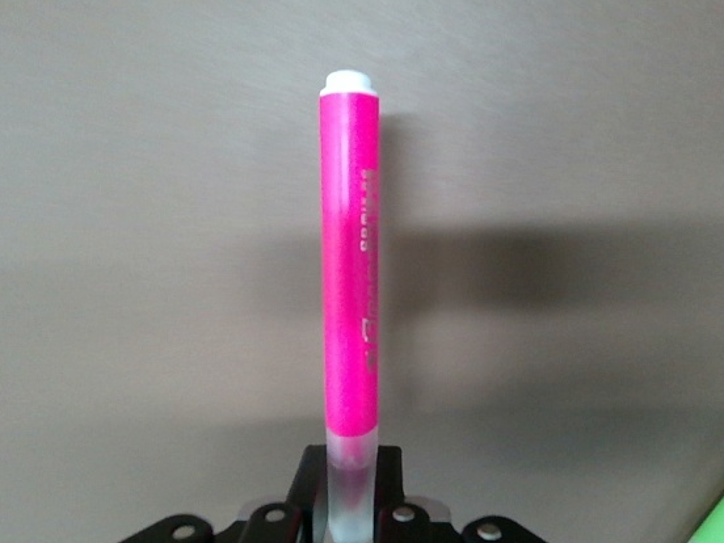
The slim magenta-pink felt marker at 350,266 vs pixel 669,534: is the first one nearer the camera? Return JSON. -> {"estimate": true}
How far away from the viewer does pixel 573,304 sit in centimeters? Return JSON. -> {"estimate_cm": 17.2}
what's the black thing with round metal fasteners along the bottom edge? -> the gripper's fingers
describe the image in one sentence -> A bright pink marker with a translucent cap stands upright between black gripper fingers, in front of a plain grey surface with soft shadows.
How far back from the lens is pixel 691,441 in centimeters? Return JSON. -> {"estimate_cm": 17.8}
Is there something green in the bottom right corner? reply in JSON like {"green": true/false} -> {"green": true}
